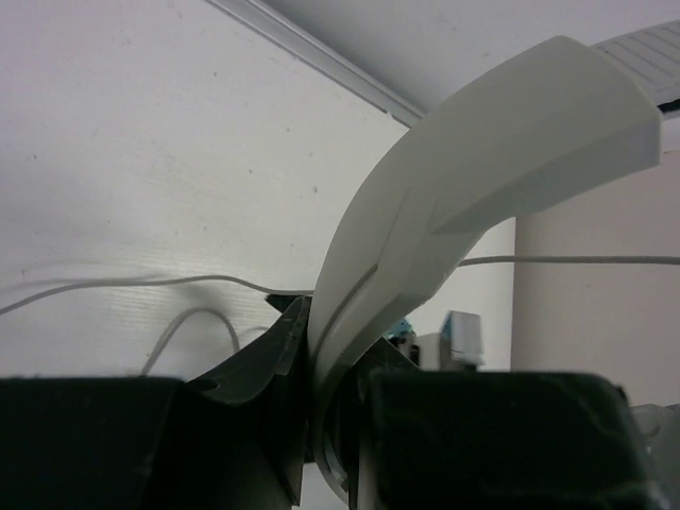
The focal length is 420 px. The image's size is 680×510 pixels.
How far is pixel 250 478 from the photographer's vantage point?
60 mm

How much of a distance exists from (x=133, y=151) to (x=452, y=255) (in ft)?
1.289

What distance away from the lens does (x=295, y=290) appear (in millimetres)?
512

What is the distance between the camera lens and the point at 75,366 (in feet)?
1.145

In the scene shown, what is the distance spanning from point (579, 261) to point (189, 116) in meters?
0.857

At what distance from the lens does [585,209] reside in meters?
0.944

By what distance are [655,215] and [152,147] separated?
0.939m

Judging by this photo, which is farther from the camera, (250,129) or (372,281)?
(250,129)

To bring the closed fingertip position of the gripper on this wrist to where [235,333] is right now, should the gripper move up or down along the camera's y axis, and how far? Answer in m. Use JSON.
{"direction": "down", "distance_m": 0.063}

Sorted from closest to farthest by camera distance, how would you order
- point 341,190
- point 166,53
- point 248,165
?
point 166,53 → point 248,165 → point 341,190

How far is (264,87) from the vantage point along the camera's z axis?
0.491 m

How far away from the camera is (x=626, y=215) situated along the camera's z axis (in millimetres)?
883

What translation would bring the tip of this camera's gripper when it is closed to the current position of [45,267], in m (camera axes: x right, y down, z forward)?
(-0.238, -0.011, 0.187)

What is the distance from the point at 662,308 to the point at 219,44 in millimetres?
915

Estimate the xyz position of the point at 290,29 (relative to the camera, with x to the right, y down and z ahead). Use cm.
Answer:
(-7.0, -30.8, 54.8)

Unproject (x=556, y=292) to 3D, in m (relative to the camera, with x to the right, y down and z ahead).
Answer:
(0.499, 0.075, 0.966)

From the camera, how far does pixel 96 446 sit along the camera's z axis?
0.031 metres

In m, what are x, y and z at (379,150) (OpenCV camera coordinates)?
(0.057, -0.170, 0.638)

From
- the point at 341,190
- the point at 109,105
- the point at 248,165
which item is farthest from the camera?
the point at 341,190

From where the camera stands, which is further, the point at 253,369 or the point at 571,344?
the point at 571,344

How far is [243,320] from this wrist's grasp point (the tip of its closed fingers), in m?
0.336

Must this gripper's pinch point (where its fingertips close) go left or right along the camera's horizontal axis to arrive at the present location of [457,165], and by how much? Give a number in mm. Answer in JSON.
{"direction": "right", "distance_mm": 26}

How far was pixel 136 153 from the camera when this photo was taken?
38.9cm

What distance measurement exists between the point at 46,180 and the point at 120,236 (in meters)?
0.072

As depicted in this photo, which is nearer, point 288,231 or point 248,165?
point 248,165

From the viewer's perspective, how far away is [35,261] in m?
0.332

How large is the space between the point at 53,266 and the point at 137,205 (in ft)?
0.287
